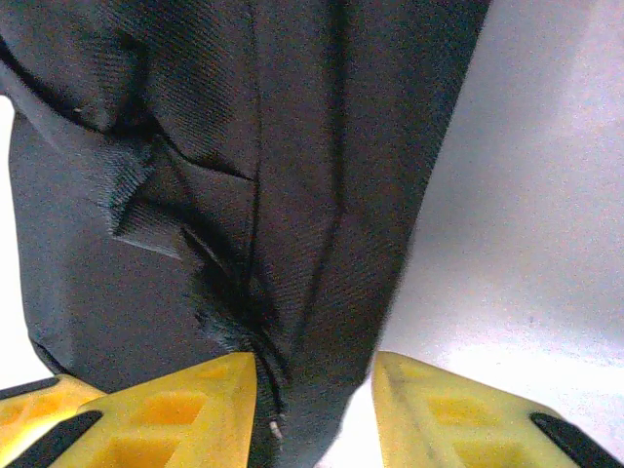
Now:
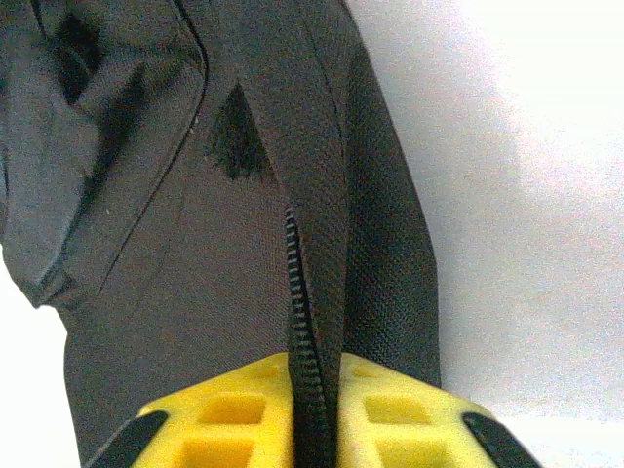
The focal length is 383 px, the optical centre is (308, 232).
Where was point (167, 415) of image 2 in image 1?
on the gripper
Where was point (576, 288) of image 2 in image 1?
out of view
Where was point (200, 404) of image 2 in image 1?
on the gripper
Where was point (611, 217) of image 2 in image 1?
out of view
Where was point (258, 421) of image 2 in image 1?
on the gripper
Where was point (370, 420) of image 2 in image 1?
on the gripper
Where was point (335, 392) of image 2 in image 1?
on the gripper
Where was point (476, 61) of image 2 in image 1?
out of view
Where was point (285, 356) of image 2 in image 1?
on the gripper
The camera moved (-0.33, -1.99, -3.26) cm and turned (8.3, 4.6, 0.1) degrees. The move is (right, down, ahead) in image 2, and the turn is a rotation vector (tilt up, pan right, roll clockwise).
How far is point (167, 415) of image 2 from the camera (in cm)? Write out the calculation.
Match in image 1: it moves with the camera, so can't triangulate
Estimated depth ≈ 6.3 cm
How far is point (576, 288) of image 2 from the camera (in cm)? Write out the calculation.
Match in image 1: out of view, so can't triangulate
Estimated depth ≈ 10.2 cm
